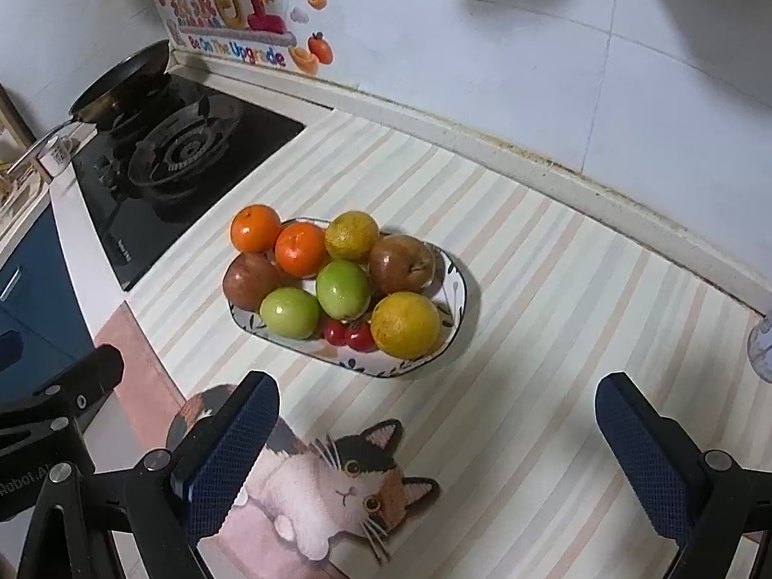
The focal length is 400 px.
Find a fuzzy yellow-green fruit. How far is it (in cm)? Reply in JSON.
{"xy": [404, 321], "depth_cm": 33.8}
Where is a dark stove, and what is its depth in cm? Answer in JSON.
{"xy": [165, 162], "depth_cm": 58.4}
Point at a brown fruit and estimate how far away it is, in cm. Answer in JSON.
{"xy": [251, 277], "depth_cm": 37.4}
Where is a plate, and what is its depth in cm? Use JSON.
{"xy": [446, 294], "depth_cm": 40.6}
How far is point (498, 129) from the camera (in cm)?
47.9
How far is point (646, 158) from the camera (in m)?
0.367
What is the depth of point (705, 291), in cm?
39.5
